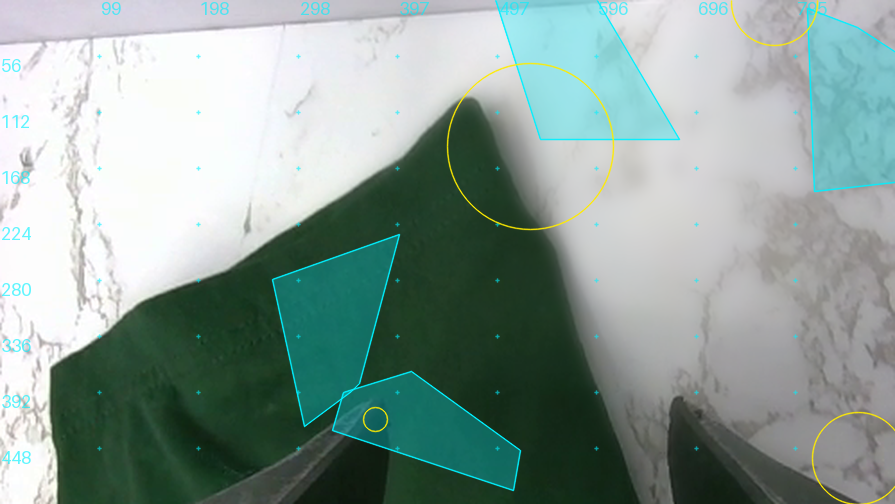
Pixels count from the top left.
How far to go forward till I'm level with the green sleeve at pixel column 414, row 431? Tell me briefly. 0.015 m along the approach axis.
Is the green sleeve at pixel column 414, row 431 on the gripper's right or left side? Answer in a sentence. The answer is left.
